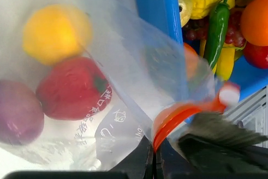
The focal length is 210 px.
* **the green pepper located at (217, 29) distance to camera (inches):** 14
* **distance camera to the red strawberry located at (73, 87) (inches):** 11
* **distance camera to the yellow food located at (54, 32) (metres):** 0.27
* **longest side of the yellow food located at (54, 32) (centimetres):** 9
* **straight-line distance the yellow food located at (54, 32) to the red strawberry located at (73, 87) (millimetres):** 74
